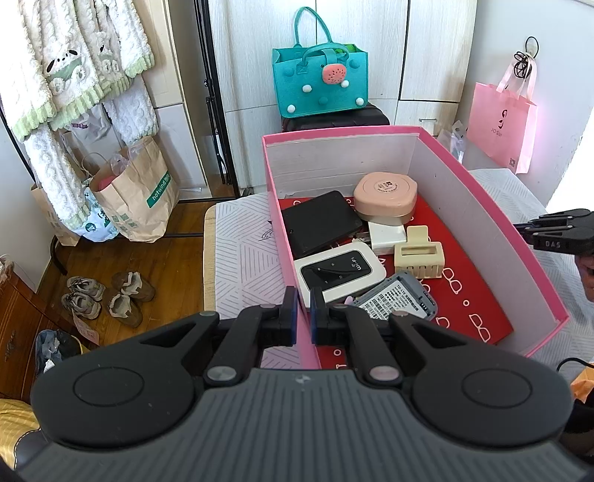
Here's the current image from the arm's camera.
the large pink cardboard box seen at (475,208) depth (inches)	10
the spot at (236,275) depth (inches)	11
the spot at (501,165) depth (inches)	31
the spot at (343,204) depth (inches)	13
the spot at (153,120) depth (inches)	38
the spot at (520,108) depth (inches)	25
